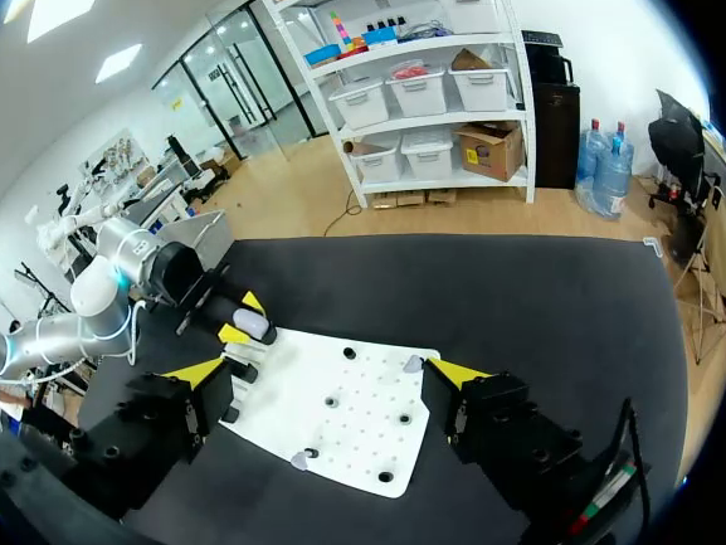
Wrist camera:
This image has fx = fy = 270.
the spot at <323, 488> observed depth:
0.199 m.
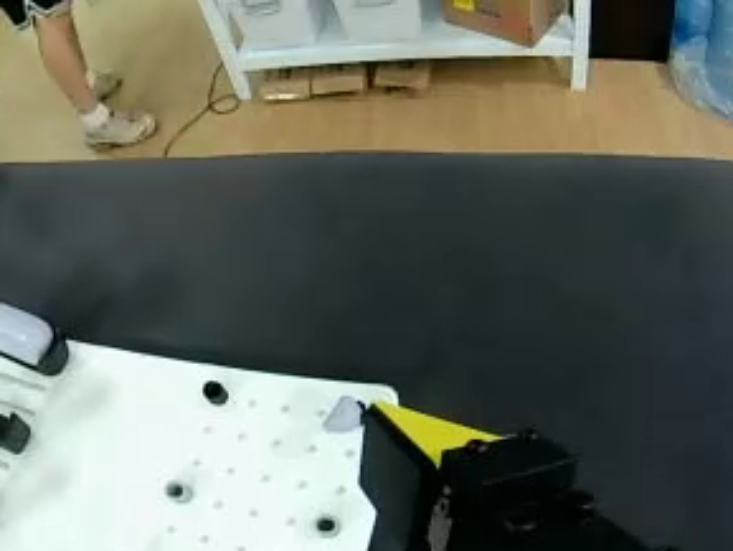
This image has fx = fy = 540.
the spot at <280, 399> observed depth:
0.286 m.
